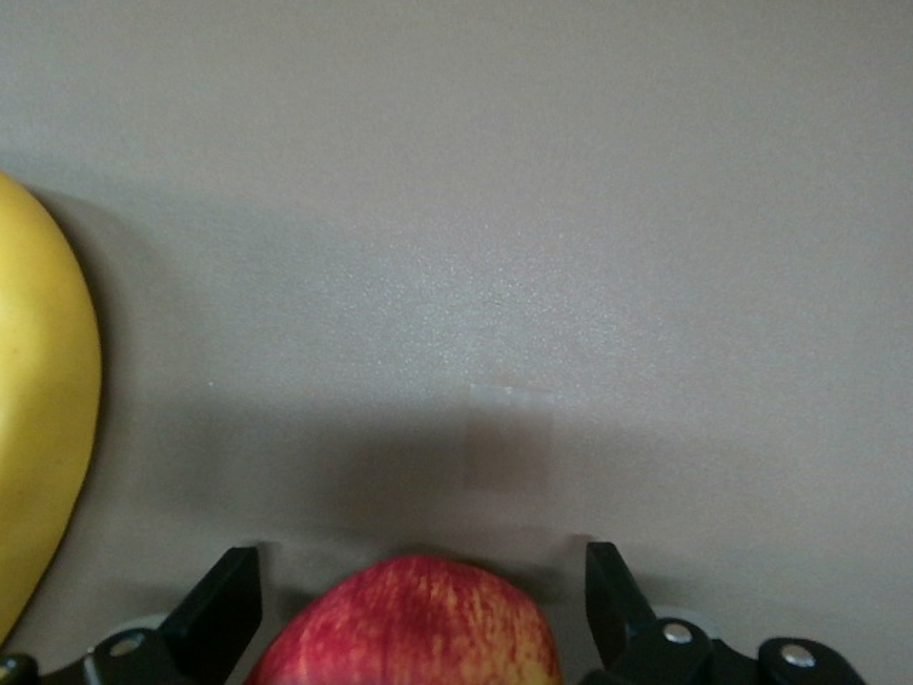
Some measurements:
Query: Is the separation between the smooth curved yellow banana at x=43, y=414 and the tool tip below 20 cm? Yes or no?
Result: yes
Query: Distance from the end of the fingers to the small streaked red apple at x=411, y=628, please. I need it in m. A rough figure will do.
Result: 0.05 m
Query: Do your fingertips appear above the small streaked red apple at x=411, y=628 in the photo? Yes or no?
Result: yes
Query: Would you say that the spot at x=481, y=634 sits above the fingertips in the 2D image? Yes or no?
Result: no
